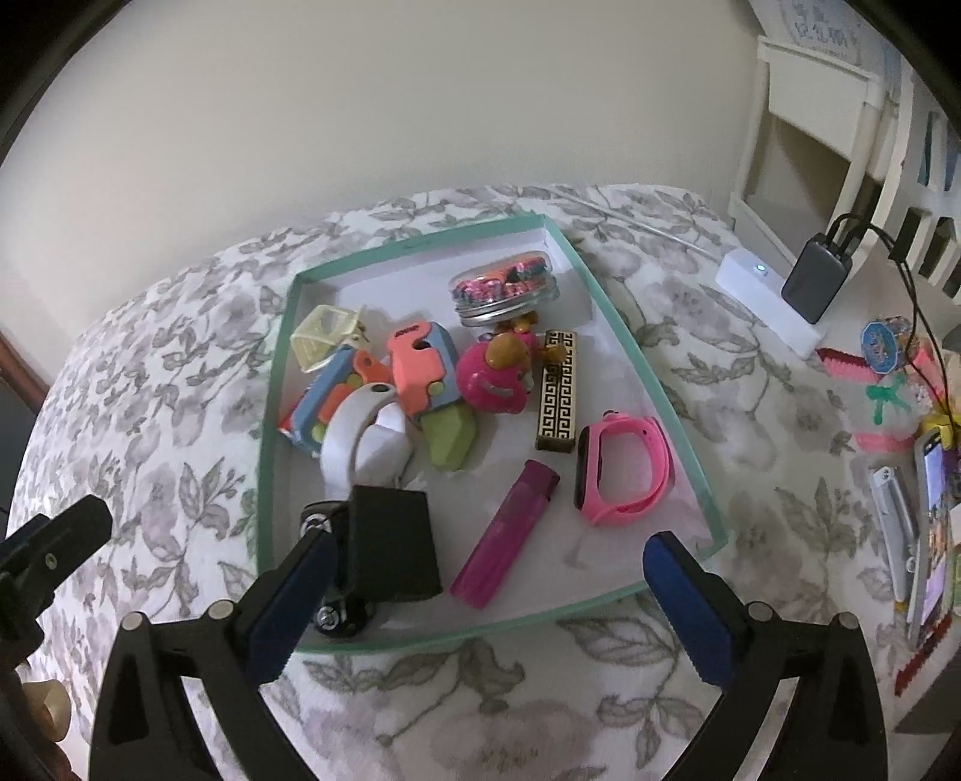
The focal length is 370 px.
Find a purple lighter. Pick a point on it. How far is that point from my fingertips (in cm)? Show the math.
Where the fingertips would meet: at (490, 525), depth ≈ 12.9 cm
Purple lighter: at (522, 508), depth ≈ 17.9 cm
Ahead = object depth - fingertip depth = 17.9 - 12.9 = 5.0 cm
Right of the fingertips ≈ 1.6 cm
Down from the fingertips ≈ 0.6 cm
Distance = sqrt(ahead^2 + right^2 + down^2) = sqrt(5.0^2 + 1.6^2 + 0.6^2) = 5.3 cm
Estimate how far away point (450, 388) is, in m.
0.208
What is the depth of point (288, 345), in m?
0.246
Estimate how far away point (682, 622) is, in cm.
7.6
